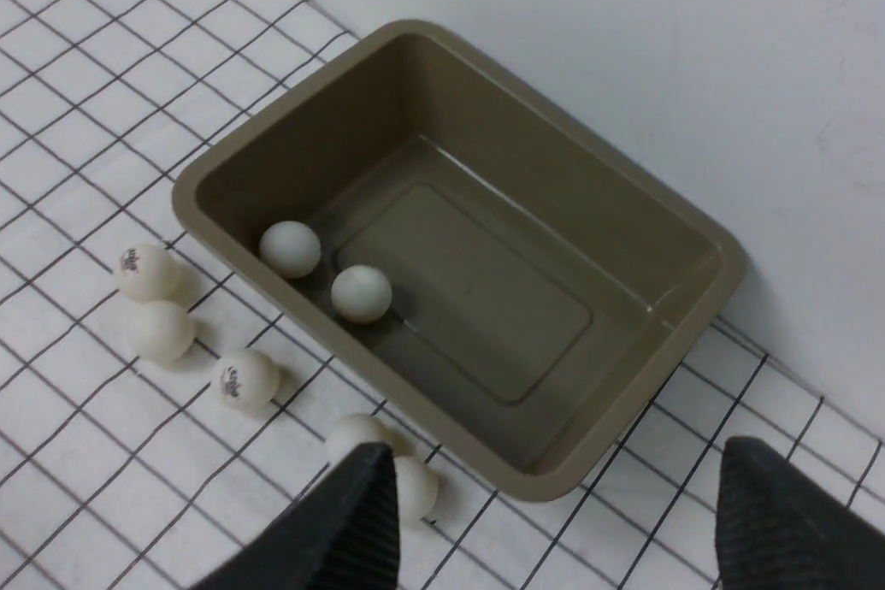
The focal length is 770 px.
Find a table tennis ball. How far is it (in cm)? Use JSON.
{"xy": [288, 242], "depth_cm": 51.6}
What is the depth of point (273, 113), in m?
0.509
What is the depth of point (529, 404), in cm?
52.6
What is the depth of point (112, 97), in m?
0.600
